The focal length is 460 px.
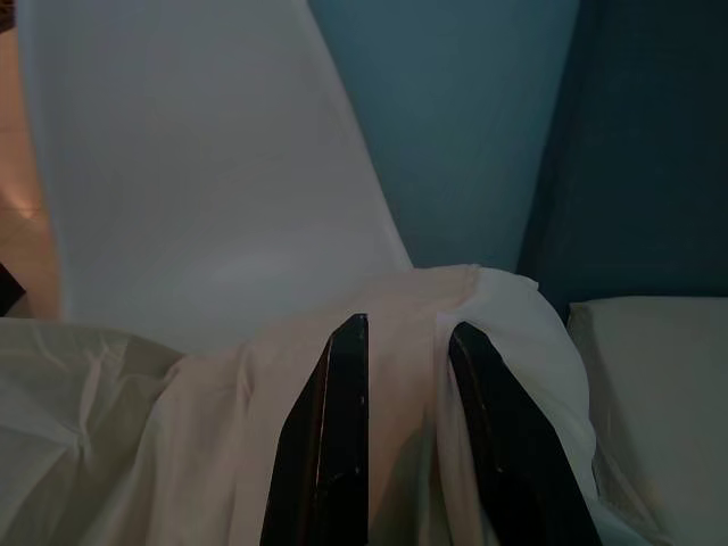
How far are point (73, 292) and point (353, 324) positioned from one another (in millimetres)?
479

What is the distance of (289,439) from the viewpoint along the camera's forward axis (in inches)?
2.98

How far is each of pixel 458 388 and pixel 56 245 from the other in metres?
0.510

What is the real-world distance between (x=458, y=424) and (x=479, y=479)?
0.012 m

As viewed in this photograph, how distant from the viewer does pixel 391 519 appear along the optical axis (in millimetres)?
92

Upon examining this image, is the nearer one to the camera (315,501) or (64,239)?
(315,501)

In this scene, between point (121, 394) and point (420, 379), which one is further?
point (121, 394)

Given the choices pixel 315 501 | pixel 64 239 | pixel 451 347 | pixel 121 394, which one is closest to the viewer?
pixel 315 501

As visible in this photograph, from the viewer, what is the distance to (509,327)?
0.443ft

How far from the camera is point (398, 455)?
0.330 ft

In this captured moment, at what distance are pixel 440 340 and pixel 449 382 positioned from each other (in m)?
0.012

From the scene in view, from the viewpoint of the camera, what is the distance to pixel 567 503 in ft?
0.211

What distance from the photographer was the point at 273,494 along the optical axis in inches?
2.70

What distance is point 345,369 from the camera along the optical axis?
0.088m

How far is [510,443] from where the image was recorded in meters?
0.072

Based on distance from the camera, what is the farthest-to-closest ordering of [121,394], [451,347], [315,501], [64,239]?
[64,239] → [121,394] → [451,347] → [315,501]

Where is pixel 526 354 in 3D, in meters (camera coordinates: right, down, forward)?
(0.046, 0.024, 0.130)

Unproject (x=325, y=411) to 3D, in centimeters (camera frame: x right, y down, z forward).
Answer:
(-0.6, 2.4, 7.8)

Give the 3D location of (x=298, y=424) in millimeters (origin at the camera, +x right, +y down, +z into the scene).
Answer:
(-11, 26, 78)

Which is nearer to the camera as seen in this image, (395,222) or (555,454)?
(555,454)

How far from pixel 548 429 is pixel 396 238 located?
455 mm

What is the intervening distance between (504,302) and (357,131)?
0.357 meters

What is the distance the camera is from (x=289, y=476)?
2.74 inches
